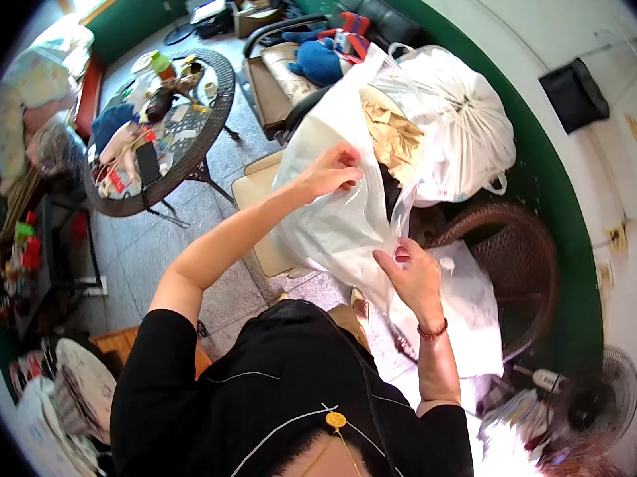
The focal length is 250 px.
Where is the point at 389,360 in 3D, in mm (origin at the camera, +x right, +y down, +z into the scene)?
(421, 741, 1307)

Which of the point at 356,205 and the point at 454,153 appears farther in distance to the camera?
the point at 454,153

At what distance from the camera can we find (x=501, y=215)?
681mm

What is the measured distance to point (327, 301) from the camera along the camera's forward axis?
131.2 cm

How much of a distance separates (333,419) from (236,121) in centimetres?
171.6

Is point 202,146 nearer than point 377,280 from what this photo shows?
No

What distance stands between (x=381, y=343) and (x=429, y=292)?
3.792 feet

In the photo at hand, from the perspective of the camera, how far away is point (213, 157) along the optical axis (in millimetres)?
1431

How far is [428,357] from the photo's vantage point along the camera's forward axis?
0.312 metres

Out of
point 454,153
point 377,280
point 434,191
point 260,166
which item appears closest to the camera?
point 377,280

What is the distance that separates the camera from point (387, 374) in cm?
133.4

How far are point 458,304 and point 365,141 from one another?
1.525 feet

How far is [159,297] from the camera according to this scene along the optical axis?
0.859 feet

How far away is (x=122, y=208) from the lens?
74.1cm

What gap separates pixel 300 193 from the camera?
332 mm

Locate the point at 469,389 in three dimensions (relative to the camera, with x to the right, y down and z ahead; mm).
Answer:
(993, 1015, 1171)

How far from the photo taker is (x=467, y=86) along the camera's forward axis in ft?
1.675

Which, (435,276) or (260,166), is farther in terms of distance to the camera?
(260,166)

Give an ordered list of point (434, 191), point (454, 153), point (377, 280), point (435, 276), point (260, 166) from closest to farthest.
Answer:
point (435, 276), point (377, 280), point (454, 153), point (434, 191), point (260, 166)

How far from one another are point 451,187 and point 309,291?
3.080ft

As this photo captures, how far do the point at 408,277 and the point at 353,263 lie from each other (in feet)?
0.359

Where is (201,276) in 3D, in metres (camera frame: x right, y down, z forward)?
(-0.161, 0.050, 0.305)

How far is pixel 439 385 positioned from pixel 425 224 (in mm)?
1353
